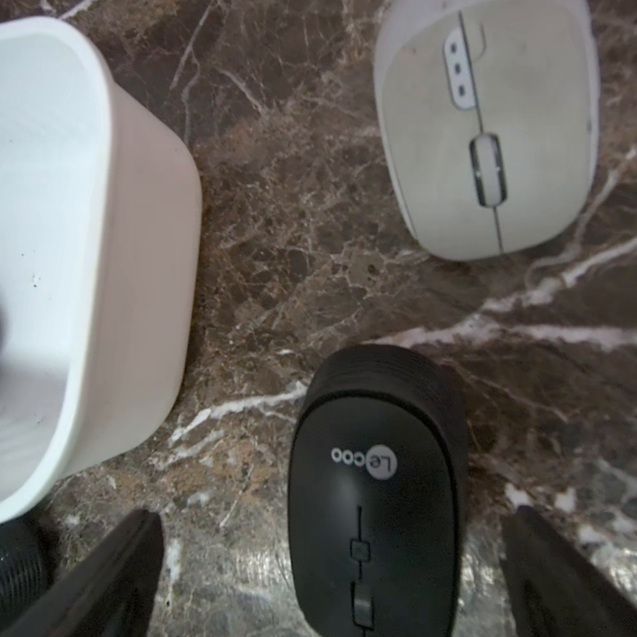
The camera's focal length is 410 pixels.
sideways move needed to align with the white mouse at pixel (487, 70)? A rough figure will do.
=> 2 inches right.
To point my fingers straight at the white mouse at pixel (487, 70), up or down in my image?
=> Up.
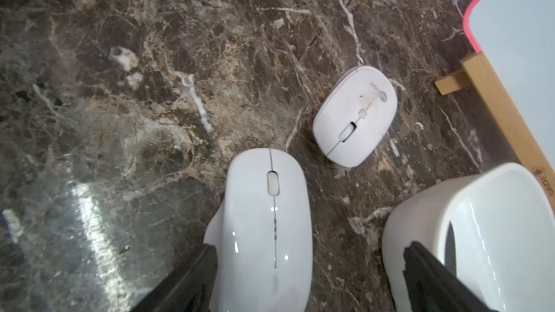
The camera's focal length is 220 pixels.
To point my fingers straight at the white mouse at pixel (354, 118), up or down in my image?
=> Up.
